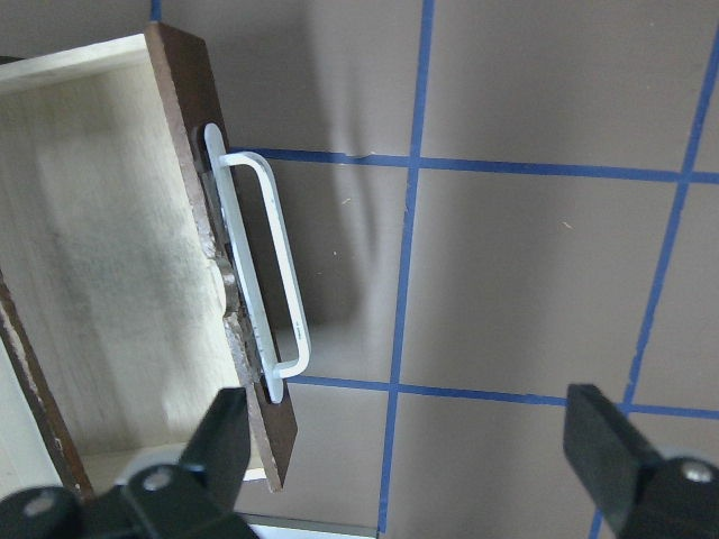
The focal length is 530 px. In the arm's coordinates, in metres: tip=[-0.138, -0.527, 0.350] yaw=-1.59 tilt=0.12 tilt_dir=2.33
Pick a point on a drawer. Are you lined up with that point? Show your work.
Drawer: pixel (126, 330)
Where the gripper would land: (420, 203)
Gap right in the picture ~ -0.228 m
Gap up in the picture ~ -0.078 m
Picture right, in the arm's axes = (cos(yaw), sin(yaw)) = (cos(-1.59), sin(-1.59)) = (-0.019, -1.000)
Picture up, in the arm's axes = (-sin(yaw), cos(yaw)) = (1.000, -0.019)
Move = gap right * picture right + gap up * picture up = -0.228 * (-0.019, -1.000) + (-0.078) * (1.000, -0.019) = (-0.074, 0.229) m
New position = tip + move = (-0.138, -0.527) + (-0.074, 0.229) = (-0.212, -0.298) m
Length of the move = sqrt((-0.074)**2 + 0.229**2) = 0.241 m
Lined up (within 0.02 m)? 0.241 >= 0.02, so no
